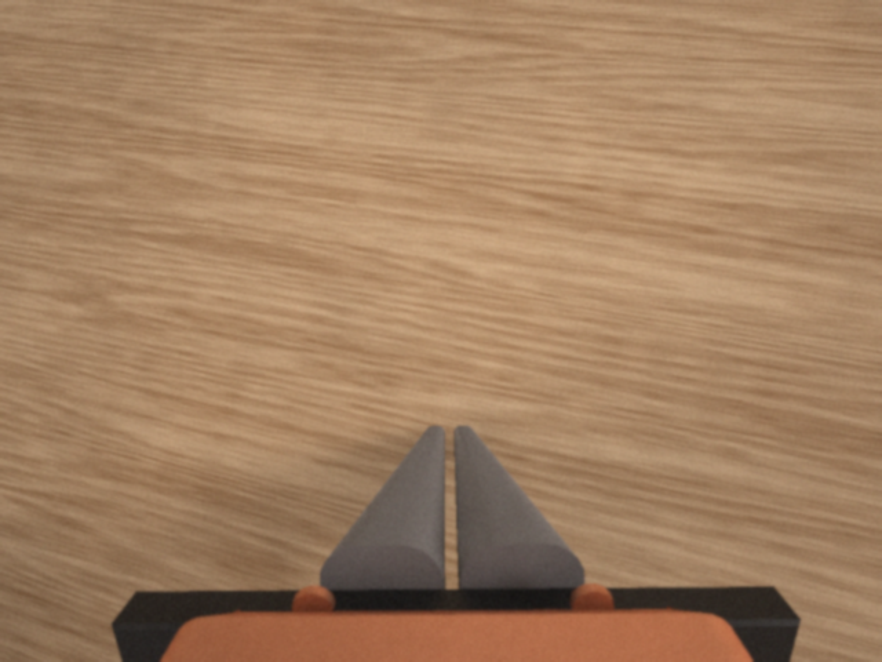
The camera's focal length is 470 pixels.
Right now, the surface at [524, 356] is 3.0 cm from the gripper tips.
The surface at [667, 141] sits 13.8 cm from the camera.
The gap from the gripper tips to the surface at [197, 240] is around 10.4 cm.
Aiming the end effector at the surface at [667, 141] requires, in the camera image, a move up.
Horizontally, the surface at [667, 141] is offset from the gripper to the right.
